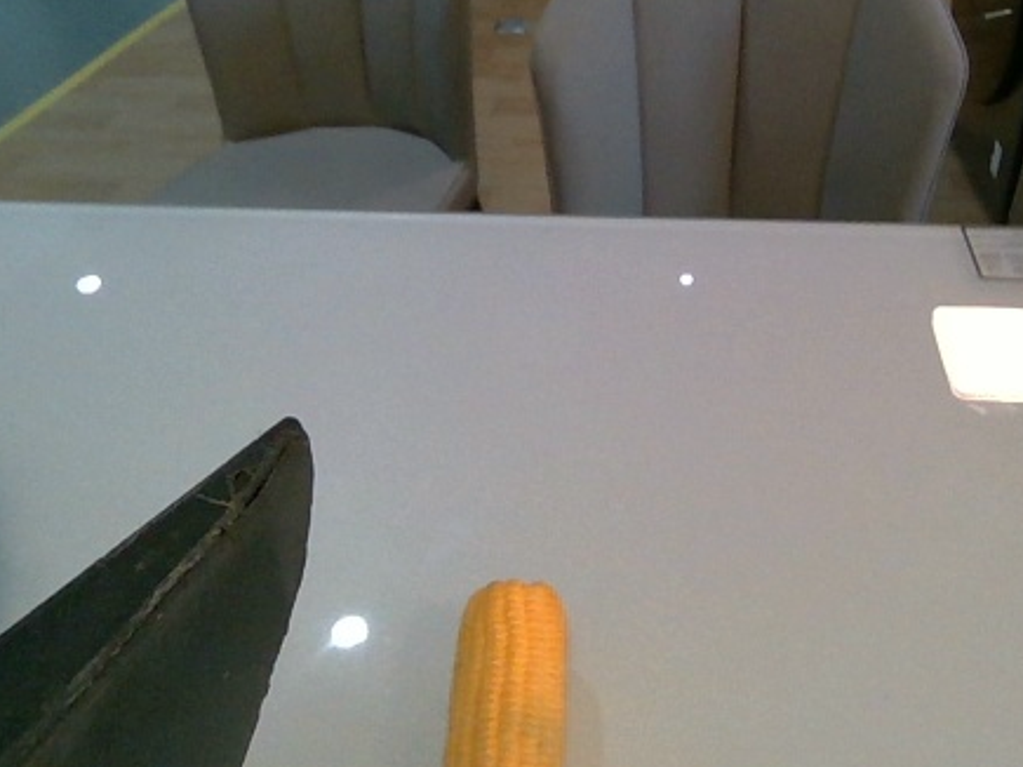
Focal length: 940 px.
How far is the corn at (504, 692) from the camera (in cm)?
39.9
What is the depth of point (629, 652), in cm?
46.0
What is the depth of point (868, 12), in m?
1.010
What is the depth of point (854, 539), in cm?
53.2
